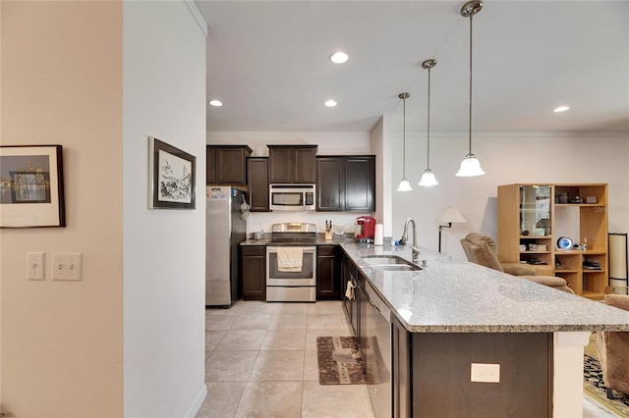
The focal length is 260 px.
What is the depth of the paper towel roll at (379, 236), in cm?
356.4
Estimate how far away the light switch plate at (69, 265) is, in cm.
111.2
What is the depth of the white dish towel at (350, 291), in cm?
267.0
